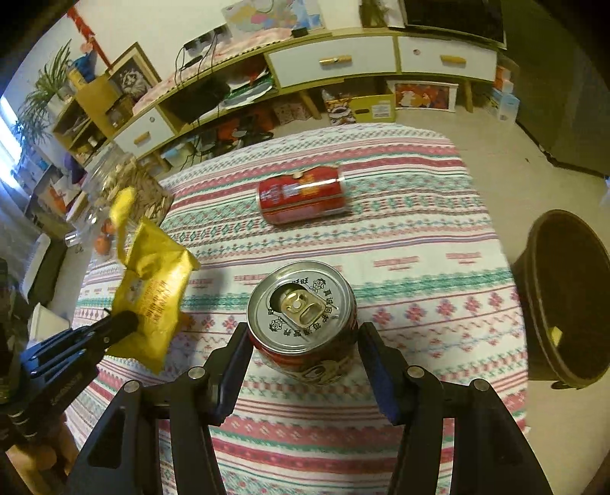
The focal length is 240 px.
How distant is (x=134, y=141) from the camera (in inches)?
32.58

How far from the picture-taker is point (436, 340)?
159 millimetres

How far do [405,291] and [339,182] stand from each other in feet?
0.360

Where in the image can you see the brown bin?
(549, 267)

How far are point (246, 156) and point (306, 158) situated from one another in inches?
4.21

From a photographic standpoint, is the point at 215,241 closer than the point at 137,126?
Yes

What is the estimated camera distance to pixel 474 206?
205mm

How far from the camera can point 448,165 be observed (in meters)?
0.237

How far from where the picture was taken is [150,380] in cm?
20.4

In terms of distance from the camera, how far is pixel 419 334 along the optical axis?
166 millimetres

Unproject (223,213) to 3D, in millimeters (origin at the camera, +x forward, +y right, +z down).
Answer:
(286, -107, -71)

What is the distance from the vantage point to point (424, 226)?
205mm

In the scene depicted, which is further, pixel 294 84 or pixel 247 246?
pixel 294 84

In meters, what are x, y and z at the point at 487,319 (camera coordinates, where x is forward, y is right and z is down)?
(0.155, 0.156, 0.044)

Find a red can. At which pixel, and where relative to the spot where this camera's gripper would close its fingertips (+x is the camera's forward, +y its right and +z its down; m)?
(303,324), offset (-0.038, -0.002, -0.014)

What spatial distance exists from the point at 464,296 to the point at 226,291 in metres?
0.228

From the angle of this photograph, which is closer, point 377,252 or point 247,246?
point 377,252

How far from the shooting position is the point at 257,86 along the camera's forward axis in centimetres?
69.7

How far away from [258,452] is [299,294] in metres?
0.160
